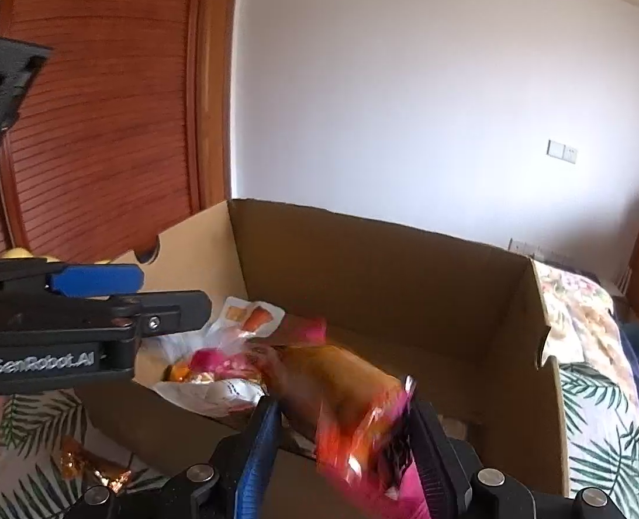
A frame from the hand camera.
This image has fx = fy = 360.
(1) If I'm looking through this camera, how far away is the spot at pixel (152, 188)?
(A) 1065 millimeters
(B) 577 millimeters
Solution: A
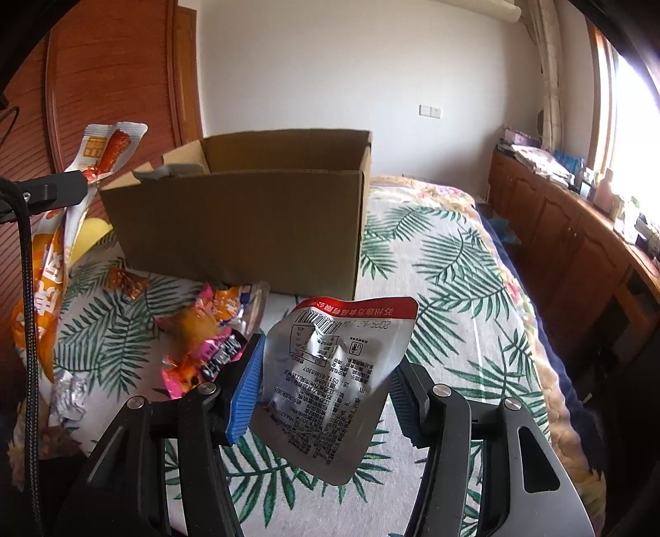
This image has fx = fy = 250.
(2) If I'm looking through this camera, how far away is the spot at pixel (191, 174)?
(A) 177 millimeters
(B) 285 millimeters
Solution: A
